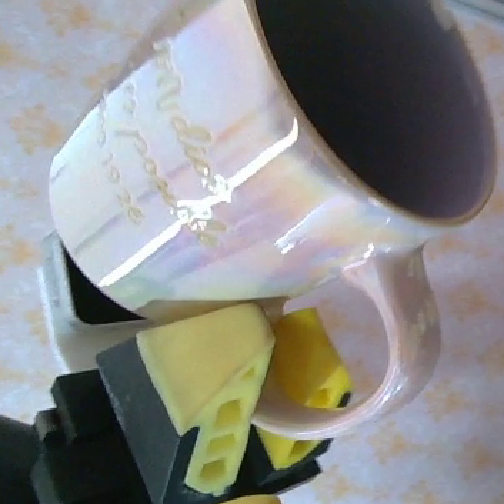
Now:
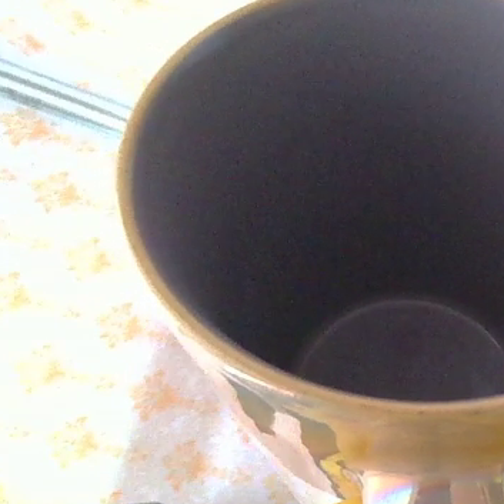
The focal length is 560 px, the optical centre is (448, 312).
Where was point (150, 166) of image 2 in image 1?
moved
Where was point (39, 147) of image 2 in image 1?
out of view
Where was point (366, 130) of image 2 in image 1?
out of view
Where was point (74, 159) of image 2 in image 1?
out of view
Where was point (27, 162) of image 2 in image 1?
out of view
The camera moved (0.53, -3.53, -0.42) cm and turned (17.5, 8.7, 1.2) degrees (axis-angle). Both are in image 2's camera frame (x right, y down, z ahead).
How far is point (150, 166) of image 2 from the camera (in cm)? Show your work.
Same point in image 1: it moved, so can't triangulate
Depth by eye ≈ 8.1 cm
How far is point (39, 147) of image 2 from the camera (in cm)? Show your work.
Same point in image 1: out of view, so can't triangulate
Depth by eye ≈ 69.1 cm
